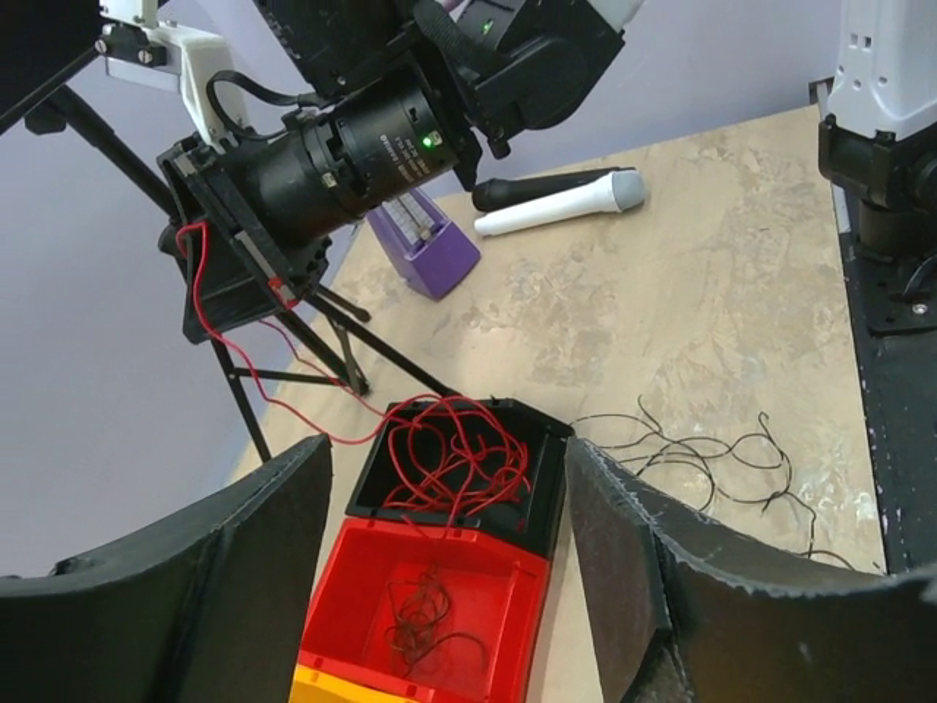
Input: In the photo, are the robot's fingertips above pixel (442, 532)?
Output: yes
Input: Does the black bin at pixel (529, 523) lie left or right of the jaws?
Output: right
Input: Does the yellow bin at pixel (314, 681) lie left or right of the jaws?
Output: left
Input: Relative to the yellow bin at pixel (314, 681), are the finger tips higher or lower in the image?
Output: higher
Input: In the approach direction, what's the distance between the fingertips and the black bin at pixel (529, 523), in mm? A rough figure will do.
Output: 125
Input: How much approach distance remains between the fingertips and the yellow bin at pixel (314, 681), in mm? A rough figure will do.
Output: 20
